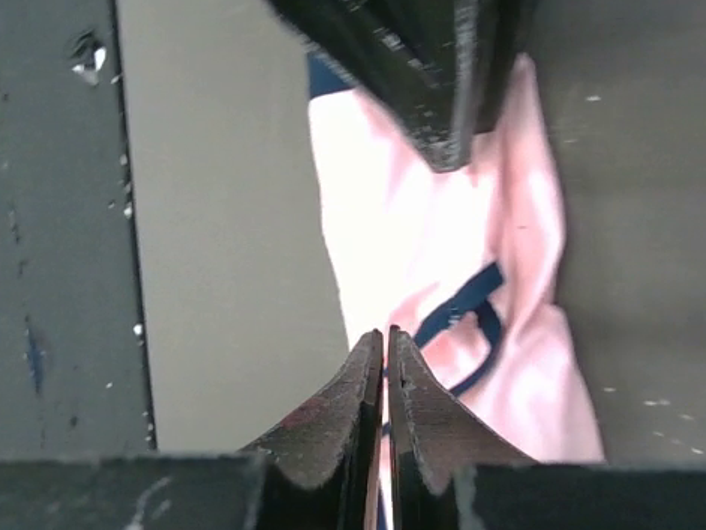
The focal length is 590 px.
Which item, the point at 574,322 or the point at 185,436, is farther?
the point at 185,436

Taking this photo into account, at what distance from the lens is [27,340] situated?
29.2cm

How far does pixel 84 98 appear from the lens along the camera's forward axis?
0.265 metres

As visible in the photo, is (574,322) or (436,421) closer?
(436,421)

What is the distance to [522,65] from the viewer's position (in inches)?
7.68

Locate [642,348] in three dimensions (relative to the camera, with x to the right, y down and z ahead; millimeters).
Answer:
(101, 29, 197)

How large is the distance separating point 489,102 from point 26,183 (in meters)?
0.215

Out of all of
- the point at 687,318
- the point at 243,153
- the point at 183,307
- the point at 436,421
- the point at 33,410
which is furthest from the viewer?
the point at 33,410

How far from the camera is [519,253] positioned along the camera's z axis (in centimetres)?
19.5

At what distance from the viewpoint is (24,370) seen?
0.968ft

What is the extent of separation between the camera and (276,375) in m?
0.252

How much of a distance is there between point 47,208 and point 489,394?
0.705 feet

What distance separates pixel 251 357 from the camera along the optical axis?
25.5 cm

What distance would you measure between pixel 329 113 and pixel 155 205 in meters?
0.101

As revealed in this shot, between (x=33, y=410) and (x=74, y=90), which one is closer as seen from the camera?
(x=74, y=90)

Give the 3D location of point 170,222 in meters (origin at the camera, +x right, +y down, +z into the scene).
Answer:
(-0.079, -0.018, 0.260)

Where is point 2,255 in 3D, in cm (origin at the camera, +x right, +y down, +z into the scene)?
(-16.6, -0.5, 29.0)

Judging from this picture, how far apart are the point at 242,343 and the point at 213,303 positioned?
21 mm

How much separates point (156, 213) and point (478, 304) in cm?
14.9

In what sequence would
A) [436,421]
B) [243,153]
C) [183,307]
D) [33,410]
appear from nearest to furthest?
[436,421] → [243,153] → [183,307] → [33,410]

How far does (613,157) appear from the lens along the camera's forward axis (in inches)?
7.56

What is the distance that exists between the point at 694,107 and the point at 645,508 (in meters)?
0.188

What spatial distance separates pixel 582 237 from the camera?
19.9 cm
